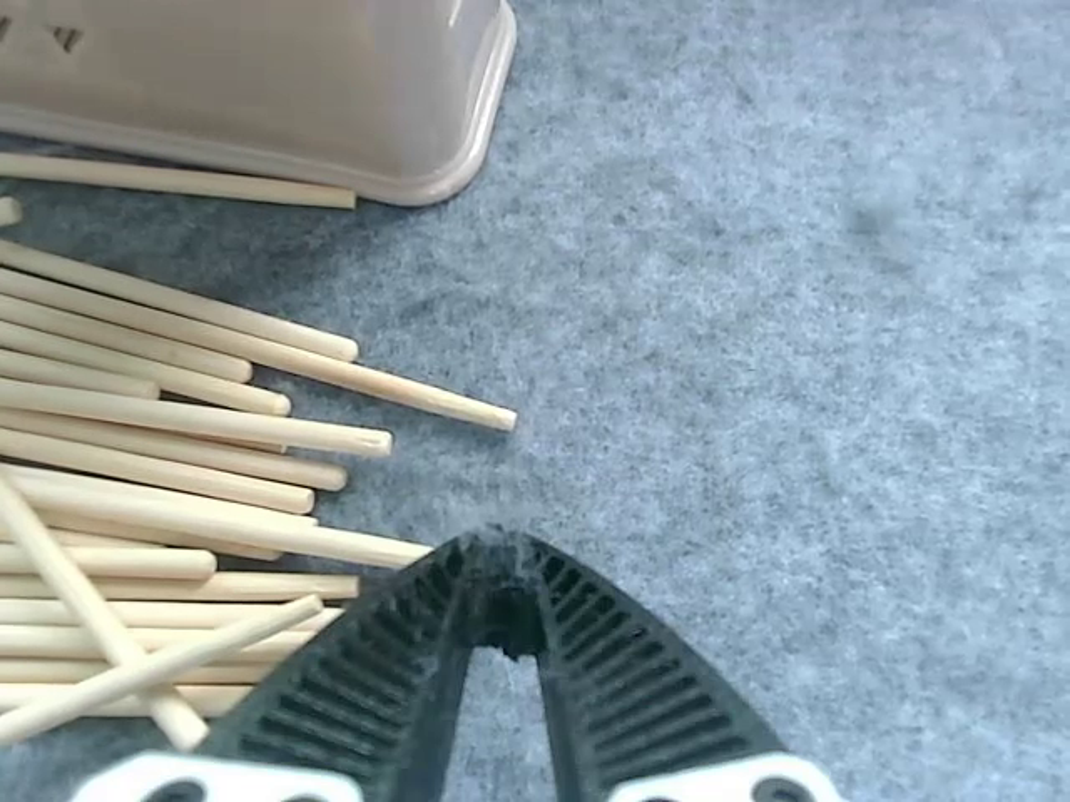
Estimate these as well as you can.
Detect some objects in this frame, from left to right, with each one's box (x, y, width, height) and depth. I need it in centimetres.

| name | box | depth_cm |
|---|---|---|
| beige plastic container | [0, 0, 517, 206] | 15.8 |
| wooden stick | [0, 241, 358, 120] | 17.2 |
| wooden stick | [0, 349, 160, 50] | 16.0 |
| wooden stick | [0, 379, 393, 77] | 15.5 |
| wooden stick | [0, 321, 291, 95] | 16.3 |
| wooden stick | [0, 471, 207, 279] | 14.0 |
| wooden stick | [0, 596, 323, 149] | 13.4 |
| wooden stick | [0, 428, 314, 87] | 15.4 |
| wooden stick | [0, 294, 252, 89] | 16.6 |
| wooden stick | [0, 571, 358, 32] | 15.0 |
| wooden stick | [0, 598, 343, 34] | 14.4 |
| wooden stick | [0, 683, 252, 35] | 14.1 |
| wooden stick | [0, 154, 356, 55] | 18.2 |
| wooden stick | [0, 408, 348, 83] | 15.8 |
| wooden stick | [0, 545, 217, 35] | 14.5 |
| wooden stick | [0, 271, 517, 160] | 16.5 |
| wooden stick | [0, 658, 274, 27] | 14.0 |
| wooden stick | [0, 197, 23, 30] | 16.6 |
| wooden stick | [0, 625, 314, 38] | 14.1 |
| wooden stick | [38, 510, 243, 51] | 15.1 |

